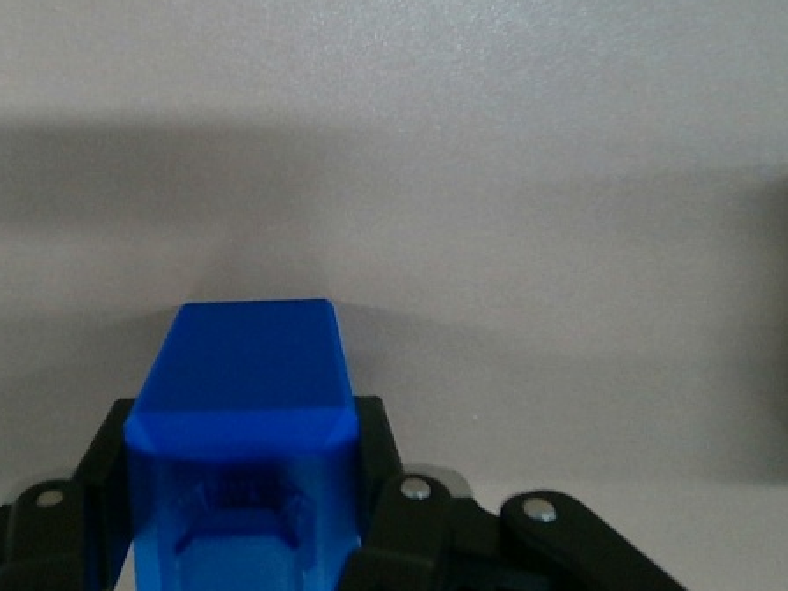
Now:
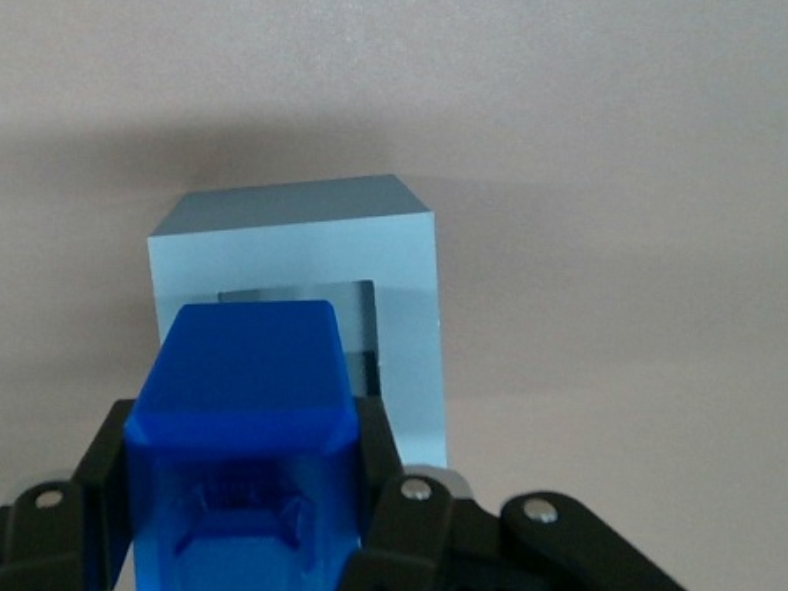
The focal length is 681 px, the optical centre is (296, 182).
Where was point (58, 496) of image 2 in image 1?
on the gripper
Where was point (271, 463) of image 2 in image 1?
moved
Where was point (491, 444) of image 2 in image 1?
out of view
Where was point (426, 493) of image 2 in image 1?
on the gripper
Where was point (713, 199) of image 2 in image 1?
out of view
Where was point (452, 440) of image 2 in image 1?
out of view
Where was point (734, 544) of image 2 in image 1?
out of view
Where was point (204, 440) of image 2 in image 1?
moved
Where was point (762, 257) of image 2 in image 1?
out of view
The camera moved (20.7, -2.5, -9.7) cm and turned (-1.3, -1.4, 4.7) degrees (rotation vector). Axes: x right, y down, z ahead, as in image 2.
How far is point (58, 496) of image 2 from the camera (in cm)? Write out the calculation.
Match in image 1: it moves with the camera, so can't triangulate
Estimated depth ≈ 10.6 cm
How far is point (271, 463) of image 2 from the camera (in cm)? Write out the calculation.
Match in image 1: it moved, so can't triangulate
Estimated depth ≈ 13.6 cm
